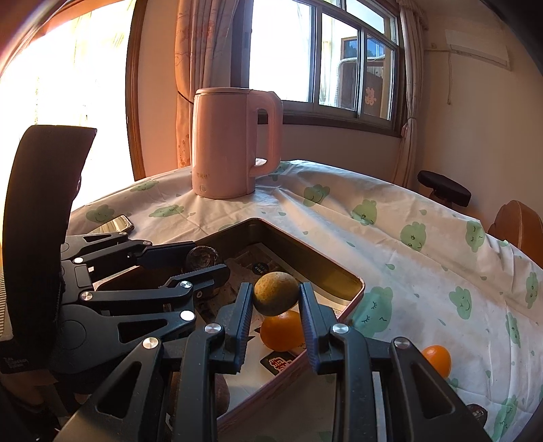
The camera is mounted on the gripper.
The straight-line distance between the yellow-brown round fruit at pixel (276,297) and pixel (212,235) is 125 mm.
For pixel (358,174) versus the yellow-brown round fruit at pixel (276,297), the deeper object is pixel (358,174).
Out of pixel (279,123) and pixel (298,404), the one further from the camera is pixel (279,123).
Along the camera's viewing axis, pixel (212,235) is 208 mm out.
Relative to the camera, pixel (335,328) sits at a depth of 76 mm.
distance from pixel (298,404) to pixel (279,123) is roughly 379 mm
From where the picture was taken, pixel (95,265) is about 101 mm away.
